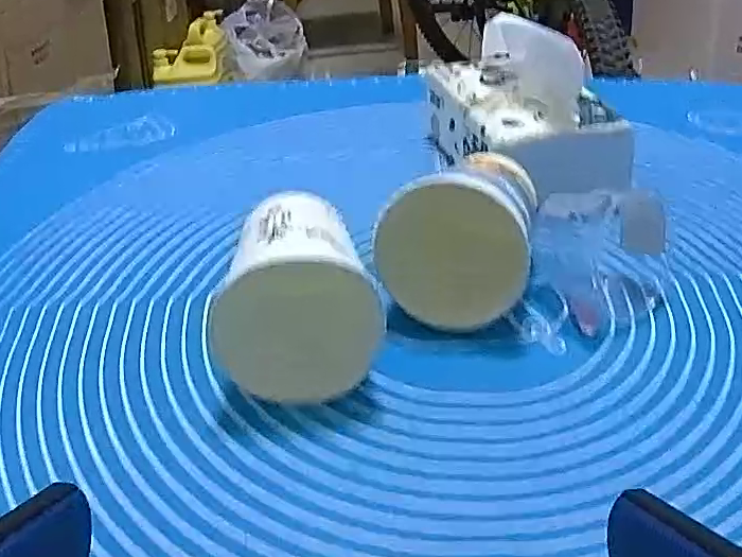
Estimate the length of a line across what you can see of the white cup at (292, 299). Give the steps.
Real size ≈ 6.5 cm
Edges: (227, 272), (381, 337)
Size in pixels = √((381 - 227)² + (337 - 272)²) = 167 px
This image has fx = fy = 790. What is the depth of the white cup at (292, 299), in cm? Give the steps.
Depth = focal length × real size / size in pixels = 790 × 6.5 / 167 = 30.7 cm
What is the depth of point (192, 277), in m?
0.406
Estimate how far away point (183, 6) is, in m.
1.747
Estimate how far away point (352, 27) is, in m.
2.395
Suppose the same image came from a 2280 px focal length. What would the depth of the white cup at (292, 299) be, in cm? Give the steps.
Depth = focal length × real size / size in pixels = 2280 × 6.5 / 167 = 88.7 cm
